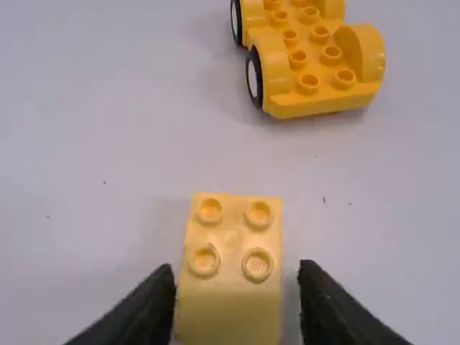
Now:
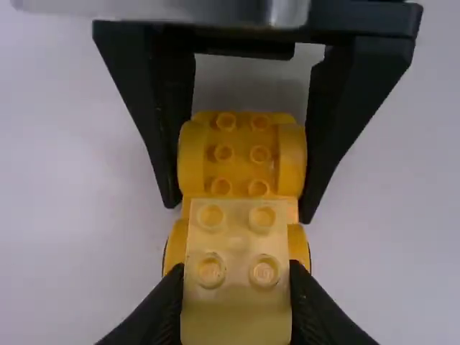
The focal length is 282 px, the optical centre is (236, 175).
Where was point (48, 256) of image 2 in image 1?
[60, 88]
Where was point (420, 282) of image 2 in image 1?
[404, 117]
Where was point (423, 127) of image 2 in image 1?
[402, 20]
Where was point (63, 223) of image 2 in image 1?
[78, 68]
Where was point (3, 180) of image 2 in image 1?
[31, 40]
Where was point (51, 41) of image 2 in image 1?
out of view
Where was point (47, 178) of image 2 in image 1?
[69, 40]
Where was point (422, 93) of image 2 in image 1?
out of view
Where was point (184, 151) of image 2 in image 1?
moved
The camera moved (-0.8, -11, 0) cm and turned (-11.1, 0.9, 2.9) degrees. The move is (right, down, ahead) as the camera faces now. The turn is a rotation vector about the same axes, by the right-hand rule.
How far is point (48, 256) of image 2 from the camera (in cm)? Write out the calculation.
Match in image 1: (60, 88)
Lens distortion: small
With the camera's turn undone = (60, 88) rotated by (11.1, -0.9, -2.9) degrees = (33, 33)
Shift in y = 33 − 256 = -223 px
Pixels from centre = 33 − 175 = -142 px
Depth = (focal length × move down − pixels from centre × move ahead) ÷ shift = (282 × (-11) − (-142) × 0) ÷ (-223) = (-3102 − 0) ÷ (-223) = -3102 ÷ (-223) = 13.9 cm
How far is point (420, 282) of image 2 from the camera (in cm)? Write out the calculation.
Match in image 1: (404, 117)
Lens distortion: small
With the camera's turn undone = (404, 117) rotated by (11.1, -0.9, -2.9) degrees = (404, 49)
Shift in y = 49 − 282 = -233 px
Pixels from centre = 49 − 175 = -126 px
Depth = (focal length × move down − pixels from centre × move ahead) ÷ shift = (282 × (-11) − (-126) × 0) ÷ (-233) = (-3102 − 0) ÷ (-233) = -3102 ÷ (-233) = 13.3 cm
